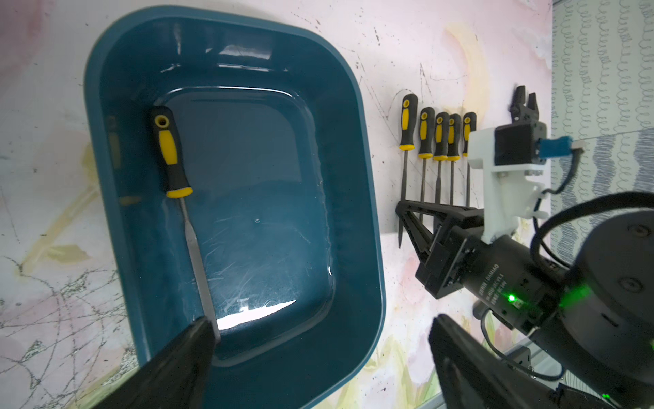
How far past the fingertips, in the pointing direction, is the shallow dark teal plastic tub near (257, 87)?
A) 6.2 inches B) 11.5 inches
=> A) 6.2 inches
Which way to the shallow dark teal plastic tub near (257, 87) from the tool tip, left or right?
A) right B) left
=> B) left
